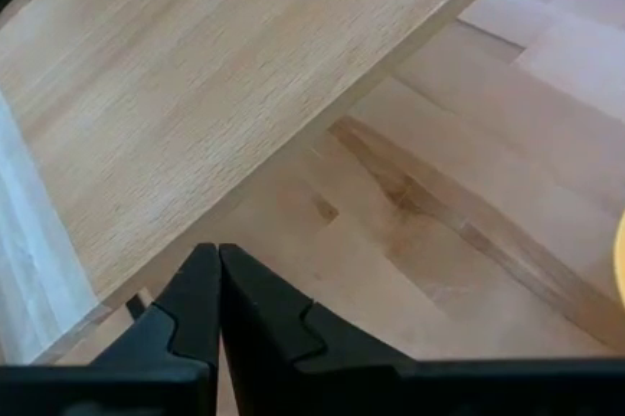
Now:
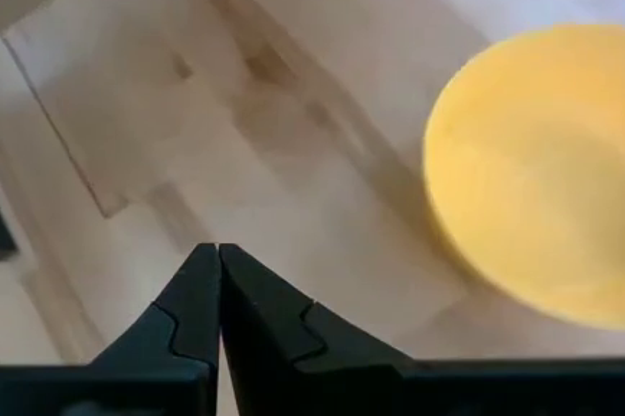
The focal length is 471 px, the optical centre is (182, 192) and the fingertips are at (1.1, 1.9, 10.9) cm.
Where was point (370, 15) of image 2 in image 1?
[513, 135]
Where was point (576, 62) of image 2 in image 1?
out of view
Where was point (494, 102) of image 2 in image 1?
out of view
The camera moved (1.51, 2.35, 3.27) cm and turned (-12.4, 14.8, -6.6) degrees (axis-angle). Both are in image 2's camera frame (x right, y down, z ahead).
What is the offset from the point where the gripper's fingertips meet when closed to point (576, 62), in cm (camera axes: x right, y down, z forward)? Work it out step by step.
In image 1: out of view, so can't triangulate
Depth ≈ 19.6 cm
Right of the camera ≈ 16.7 cm
Down from the camera ≈ -5.5 cm
Offset = (right, down, depth) - fingertips = (16.7, -5.5, 19.6) - (1.1, 1.9, 10.9) = (15.6, -7.4, 8.7) cm
Is that point where the fingertips would close? no
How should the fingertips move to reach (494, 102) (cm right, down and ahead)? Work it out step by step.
In image 1: out of view, so can't triangulate
Depth ≈ 21.3 cm
Right of the camera ≈ 14.3 cm
Down from the camera ≈ -4.1 cm
Offset = (right, down, depth) - fingertips = (14.3, -4.1, 21.3) - (1.1, 1.9, 10.9) = (13.2, -6.0, 10.4) cm
Is that point where the fingertips would close? no
